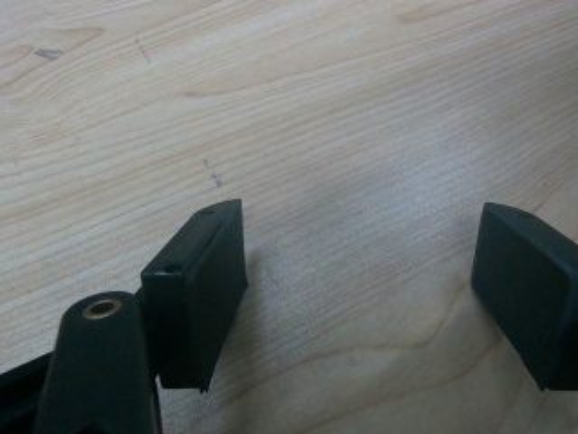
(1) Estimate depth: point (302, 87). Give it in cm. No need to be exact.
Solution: 14 centimeters
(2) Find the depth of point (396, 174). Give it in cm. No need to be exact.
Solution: 12 centimeters
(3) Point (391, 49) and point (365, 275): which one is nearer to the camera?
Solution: point (365, 275)
